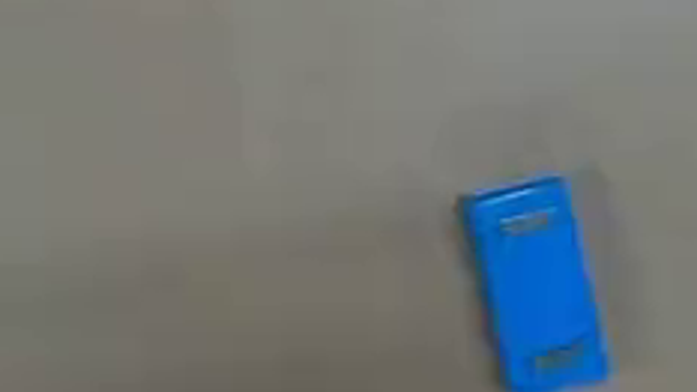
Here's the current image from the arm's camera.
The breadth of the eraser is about 5.7 cm.
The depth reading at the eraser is 59.8 cm.
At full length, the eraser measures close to 11.0 cm.
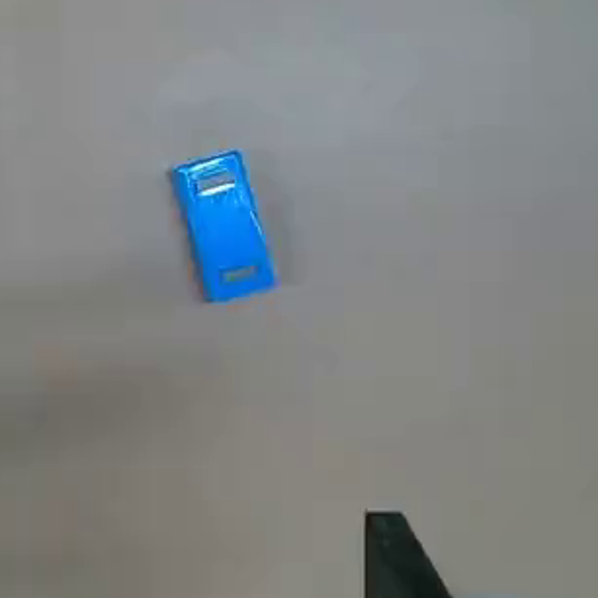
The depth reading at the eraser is 56.8 cm.
